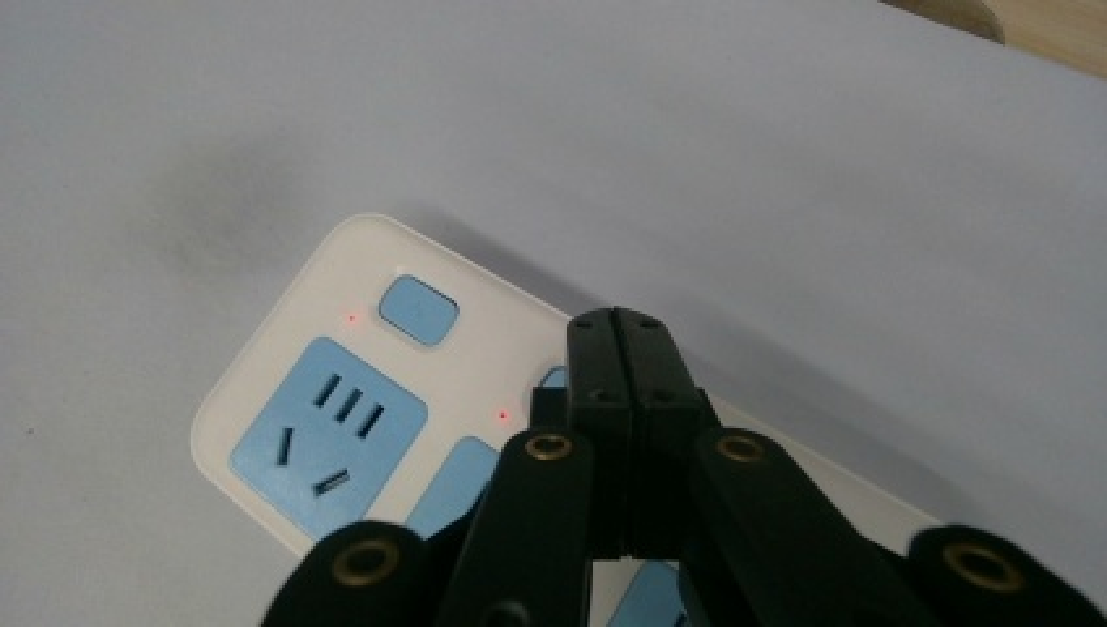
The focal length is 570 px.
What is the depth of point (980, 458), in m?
0.124
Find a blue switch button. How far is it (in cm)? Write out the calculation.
Pixel: (416, 306)
Opposite edges: (405, 331), (431, 288)
Apparent span = √((431 − 405)² + (331 − 288)²) = 50 px
True span ≈ 1.1 cm
Distance from the camera = focal length × true span / apparent span = 570 × 1.1 / 50 = 12.5 cm
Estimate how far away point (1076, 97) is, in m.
0.144
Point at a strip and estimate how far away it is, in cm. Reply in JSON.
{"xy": [325, 406], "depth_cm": 12.0}
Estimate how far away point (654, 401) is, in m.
0.076
